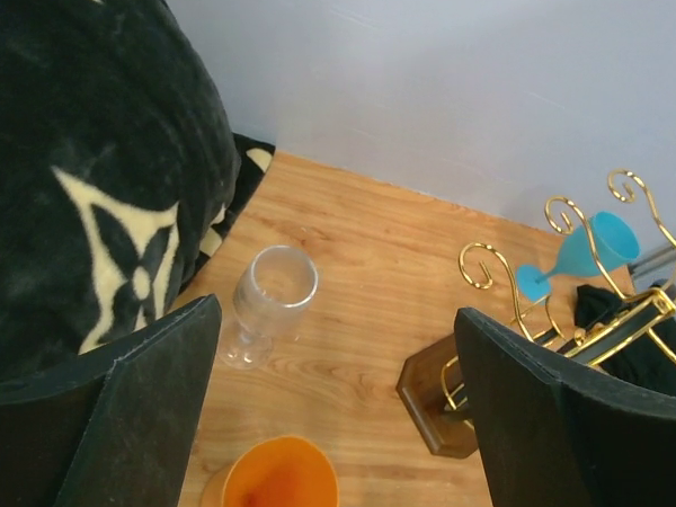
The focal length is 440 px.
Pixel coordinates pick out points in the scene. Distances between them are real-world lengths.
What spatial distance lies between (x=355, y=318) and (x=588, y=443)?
20.54 inches

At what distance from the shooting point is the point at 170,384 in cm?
10.7

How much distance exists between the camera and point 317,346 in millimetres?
548

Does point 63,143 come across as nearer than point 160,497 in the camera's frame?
No

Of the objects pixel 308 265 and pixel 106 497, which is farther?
pixel 308 265

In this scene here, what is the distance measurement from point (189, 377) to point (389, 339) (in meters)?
0.491

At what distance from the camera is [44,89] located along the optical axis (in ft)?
0.829

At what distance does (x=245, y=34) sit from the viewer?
1.701 ft

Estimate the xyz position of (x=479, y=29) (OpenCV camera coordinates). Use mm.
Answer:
(163, -258, 505)

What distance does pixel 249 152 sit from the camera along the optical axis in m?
0.639

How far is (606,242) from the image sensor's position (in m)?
0.646

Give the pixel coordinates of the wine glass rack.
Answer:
(426, 394)

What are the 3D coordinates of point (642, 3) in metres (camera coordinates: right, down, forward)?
(0.331, -0.271, 0.475)

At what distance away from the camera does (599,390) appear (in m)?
0.078

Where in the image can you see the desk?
(363,254)

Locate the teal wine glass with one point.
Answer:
(586, 251)

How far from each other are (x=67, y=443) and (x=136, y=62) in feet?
1.016

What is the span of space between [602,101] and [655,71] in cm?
6.3

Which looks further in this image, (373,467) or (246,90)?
(246,90)

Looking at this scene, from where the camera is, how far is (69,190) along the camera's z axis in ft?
0.839
